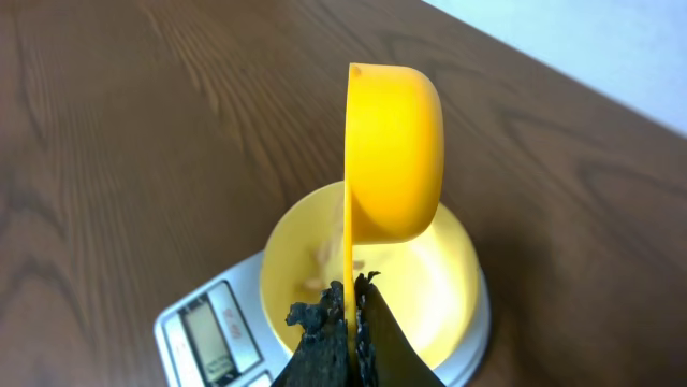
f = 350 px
Is the surface at column 523, row 155 at a shallower depth than the surface at column 412, row 311? Answer in JSON.
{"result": false}
How far off is the surface at column 206, row 17 from whoever took this picture? (Unit: centimetres) Answer in JSON.
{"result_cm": 54.6}
Let me know the depth of the surface at column 142, row 25. (Unit: centimetres) Answer in JSON.
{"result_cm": 54.9}
